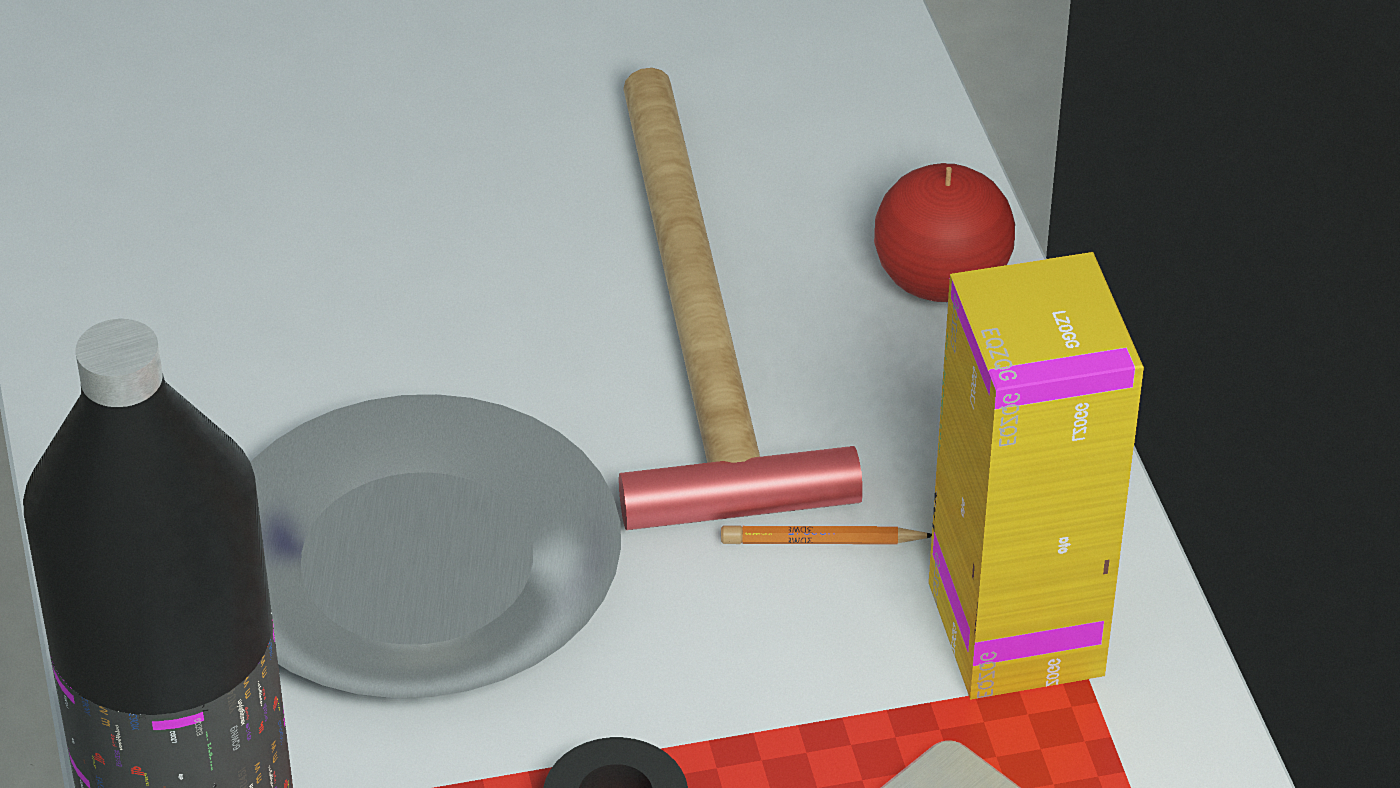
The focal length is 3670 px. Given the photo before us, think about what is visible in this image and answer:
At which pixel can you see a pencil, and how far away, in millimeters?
[819, 534], 1685 millimeters

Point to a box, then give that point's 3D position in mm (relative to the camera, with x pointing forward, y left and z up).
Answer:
(1032, 472), at (1525, -138, -33)

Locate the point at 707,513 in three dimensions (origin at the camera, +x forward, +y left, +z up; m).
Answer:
(1.686, -0.003, -0.055)

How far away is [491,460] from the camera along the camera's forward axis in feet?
5.627

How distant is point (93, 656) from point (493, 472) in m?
0.348

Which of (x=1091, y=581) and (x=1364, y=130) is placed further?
(x=1364, y=130)

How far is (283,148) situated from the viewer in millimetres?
1883

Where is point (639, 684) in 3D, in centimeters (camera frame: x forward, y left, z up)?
(163.1, 2.7, -12.9)

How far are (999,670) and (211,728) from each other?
14.58 inches

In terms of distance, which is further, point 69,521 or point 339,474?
point 339,474

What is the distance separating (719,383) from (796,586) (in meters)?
0.114

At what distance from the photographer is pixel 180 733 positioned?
1.426m

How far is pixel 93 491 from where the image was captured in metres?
1.353

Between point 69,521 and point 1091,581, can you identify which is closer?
point 69,521

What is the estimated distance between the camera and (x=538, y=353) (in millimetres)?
1778

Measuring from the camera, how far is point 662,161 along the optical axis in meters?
1.839

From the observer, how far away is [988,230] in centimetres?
176.4

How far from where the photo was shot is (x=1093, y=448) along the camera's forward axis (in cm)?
152.3

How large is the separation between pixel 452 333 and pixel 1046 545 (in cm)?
36.4
